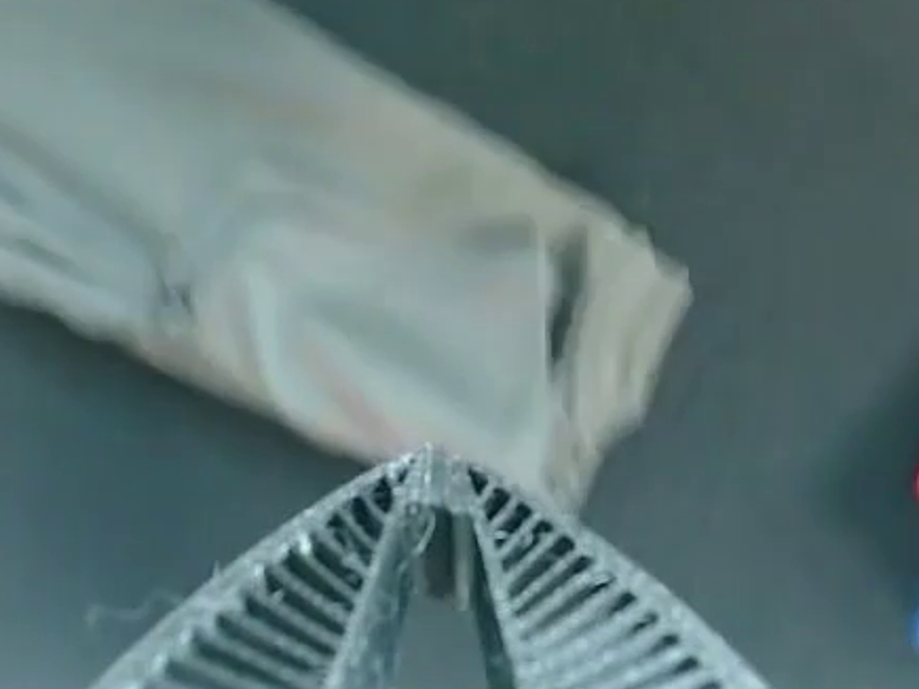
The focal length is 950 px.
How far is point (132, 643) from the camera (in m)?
0.31
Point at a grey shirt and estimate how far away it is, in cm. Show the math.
Pixel: (277, 256)
Opposite edges: (98, 336), (291, 16)
Span in pixels = √((291 - 98)² + (336 - 16)²) = 374 px
Physical span ≈ 13.5 cm
Distance = focal length × physical span / span in pixels = 950 × 13.5 / 374 = 34.3 cm
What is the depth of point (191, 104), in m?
0.34
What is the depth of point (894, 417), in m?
0.36
